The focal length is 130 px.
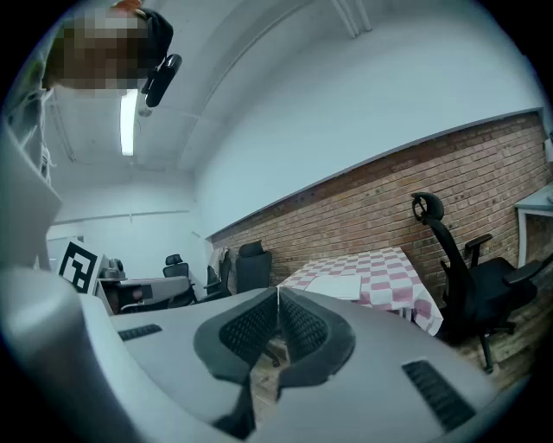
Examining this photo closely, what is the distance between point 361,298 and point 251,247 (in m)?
1.219

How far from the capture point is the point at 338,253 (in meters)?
1.094

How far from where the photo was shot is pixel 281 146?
1209 millimetres

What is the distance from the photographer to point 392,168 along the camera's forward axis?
756 mm

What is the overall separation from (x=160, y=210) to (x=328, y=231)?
315.3cm

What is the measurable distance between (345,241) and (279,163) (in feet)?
3.185

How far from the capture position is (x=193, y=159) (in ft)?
8.208

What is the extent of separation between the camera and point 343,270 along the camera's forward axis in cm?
77.3

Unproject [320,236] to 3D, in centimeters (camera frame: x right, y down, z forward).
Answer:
(41.4, 13.7, 119.2)

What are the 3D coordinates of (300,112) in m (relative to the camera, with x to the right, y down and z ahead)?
(0.223, -1.061, 1.030)

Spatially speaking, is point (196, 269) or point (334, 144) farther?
point (196, 269)

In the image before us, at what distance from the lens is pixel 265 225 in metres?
1.635

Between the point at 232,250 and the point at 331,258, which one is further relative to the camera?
the point at 232,250

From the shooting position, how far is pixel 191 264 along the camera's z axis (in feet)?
7.943

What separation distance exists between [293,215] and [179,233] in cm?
251.8

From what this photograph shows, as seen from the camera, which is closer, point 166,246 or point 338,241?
point 338,241

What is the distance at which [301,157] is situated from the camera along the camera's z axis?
42.88 inches

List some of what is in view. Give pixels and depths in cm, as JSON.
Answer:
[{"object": "pale sheet", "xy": [336, 286], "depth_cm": 59.1}]
